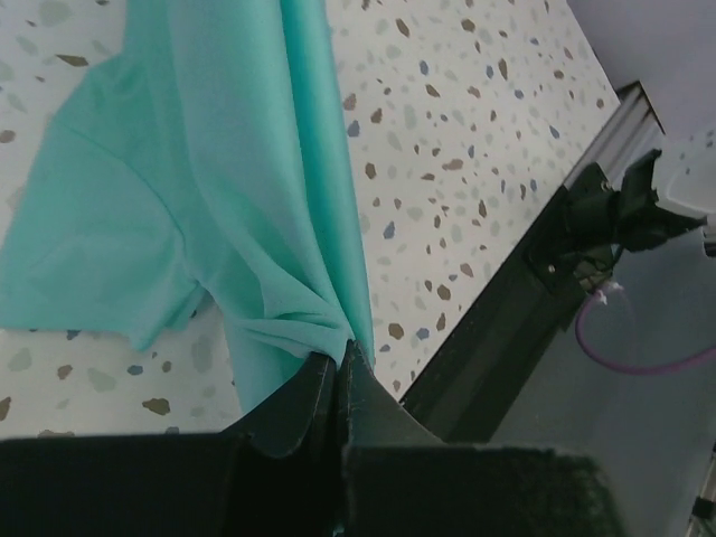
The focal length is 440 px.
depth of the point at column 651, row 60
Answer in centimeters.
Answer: 63.6 cm.
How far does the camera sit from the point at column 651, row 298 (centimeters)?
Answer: 63.6 cm.
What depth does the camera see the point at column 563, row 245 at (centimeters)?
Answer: 53.5 cm.
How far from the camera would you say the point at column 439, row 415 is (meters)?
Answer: 0.433 m.
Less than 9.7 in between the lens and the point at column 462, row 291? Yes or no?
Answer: No.
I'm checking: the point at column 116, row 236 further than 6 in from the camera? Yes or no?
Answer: Yes.
